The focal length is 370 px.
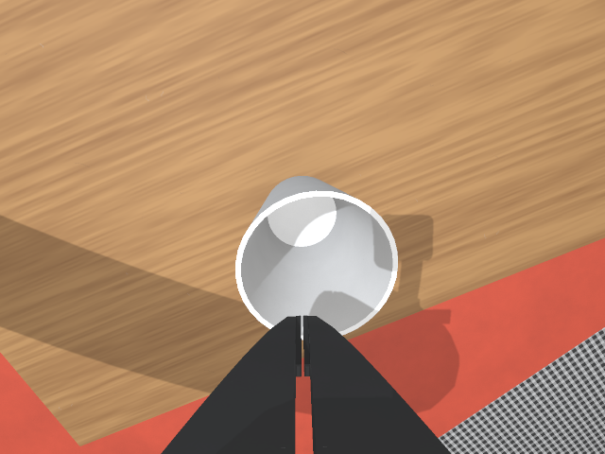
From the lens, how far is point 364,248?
25.0cm

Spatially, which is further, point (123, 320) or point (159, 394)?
point (159, 394)

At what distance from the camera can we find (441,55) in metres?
0.28

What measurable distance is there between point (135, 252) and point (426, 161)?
0.830ft

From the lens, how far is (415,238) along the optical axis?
1.078 ft

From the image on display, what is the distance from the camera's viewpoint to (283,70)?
27.6 cm

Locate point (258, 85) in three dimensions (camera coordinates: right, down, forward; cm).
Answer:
(-3.3, -10.5, 27.8)

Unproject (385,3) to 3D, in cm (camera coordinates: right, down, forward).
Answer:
(5.9, -16.0, 26.8)

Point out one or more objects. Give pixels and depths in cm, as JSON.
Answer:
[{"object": "cup", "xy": [316, 257], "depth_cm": 29.8}]

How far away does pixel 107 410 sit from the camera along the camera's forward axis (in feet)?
1.18

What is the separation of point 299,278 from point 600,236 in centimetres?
28.7

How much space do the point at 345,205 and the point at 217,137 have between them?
4.39 inches

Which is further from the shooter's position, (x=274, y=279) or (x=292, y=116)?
(x=292, y=116)

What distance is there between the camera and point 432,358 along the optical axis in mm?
372

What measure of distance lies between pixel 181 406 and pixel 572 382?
151.9 cm

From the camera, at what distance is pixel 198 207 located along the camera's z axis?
0.30 m

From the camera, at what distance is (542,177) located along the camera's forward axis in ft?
1.05
